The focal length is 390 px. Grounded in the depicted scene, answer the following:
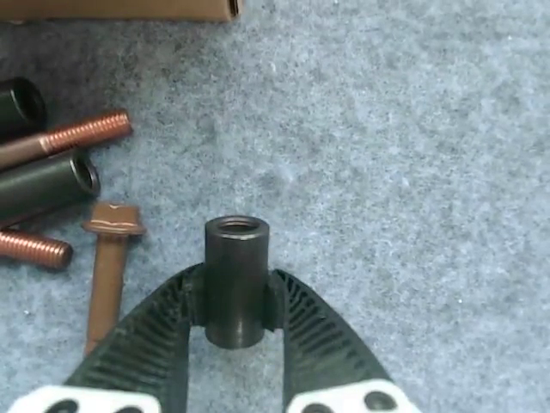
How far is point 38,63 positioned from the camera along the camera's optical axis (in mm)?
147

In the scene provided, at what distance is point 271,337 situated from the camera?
13.8 centimetres

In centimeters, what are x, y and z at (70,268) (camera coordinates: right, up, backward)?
(-7.6, -2.2, -14.0)

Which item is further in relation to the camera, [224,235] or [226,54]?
[226,54]

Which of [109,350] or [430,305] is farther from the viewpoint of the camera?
[430,305]

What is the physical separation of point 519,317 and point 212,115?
13.2cm

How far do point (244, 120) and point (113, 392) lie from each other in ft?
0.32

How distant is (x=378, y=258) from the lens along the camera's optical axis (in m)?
0.14

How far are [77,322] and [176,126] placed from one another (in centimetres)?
7.9

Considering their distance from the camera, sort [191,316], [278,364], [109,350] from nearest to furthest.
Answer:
[109,350]
[191,316]
[278,364]

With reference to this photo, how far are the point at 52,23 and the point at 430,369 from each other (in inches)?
7.43

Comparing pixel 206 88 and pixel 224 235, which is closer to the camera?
pixel 224 235

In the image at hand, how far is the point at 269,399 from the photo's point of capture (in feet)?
0.45

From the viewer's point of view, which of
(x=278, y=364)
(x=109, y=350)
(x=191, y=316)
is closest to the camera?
(x=109, y=350)

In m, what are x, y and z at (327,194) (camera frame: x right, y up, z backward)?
(0.017, 0.004, -0.141)

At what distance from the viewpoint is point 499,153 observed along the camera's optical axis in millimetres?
142

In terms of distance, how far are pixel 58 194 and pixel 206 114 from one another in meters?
0.06

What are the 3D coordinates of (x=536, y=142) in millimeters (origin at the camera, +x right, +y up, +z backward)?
(93, 23, -142)

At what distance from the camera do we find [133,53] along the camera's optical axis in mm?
147

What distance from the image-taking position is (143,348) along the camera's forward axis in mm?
88

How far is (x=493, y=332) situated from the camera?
0.451 ft

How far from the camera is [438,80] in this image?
14.5 cm
